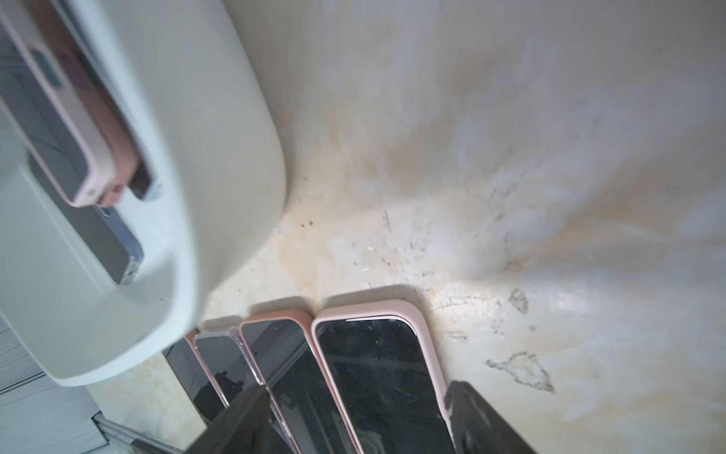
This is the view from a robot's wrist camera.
From the viewpoint of this photo, the surface at [490, 321] is 12 cm away.
Looking through the camera, the surface at [480, 79] is about 9 cm away.
The distance between the camera and the surface at [192, 223] comes out to 7 cm.
